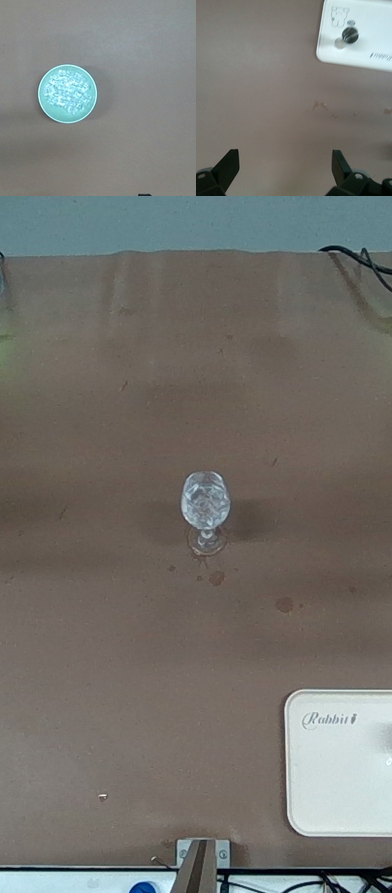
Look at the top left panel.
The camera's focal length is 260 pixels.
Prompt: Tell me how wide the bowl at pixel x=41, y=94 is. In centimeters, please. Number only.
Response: 13.7

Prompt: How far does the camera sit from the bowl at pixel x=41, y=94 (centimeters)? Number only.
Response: 60.2

